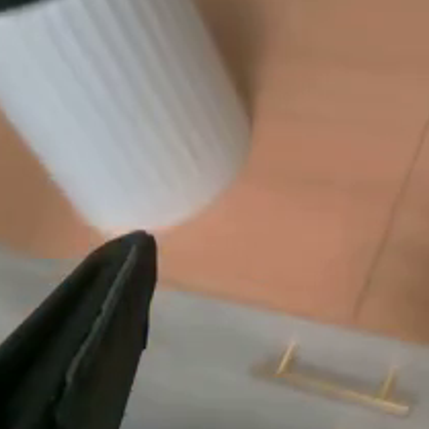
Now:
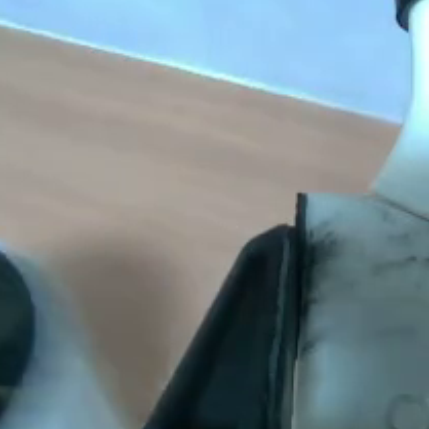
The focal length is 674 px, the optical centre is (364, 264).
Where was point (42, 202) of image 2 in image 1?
out of view
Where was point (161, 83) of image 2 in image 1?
out of view
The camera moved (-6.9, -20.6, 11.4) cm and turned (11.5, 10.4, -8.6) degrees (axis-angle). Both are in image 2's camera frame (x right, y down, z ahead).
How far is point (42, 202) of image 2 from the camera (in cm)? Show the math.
Match in image 1: out of view, so can't triangulate
Estimated depth ≈ 62.4 cm
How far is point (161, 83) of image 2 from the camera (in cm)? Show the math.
Match in image 1: out of view, so can't triangulate
Estimated depth ≈ 75.7 cm
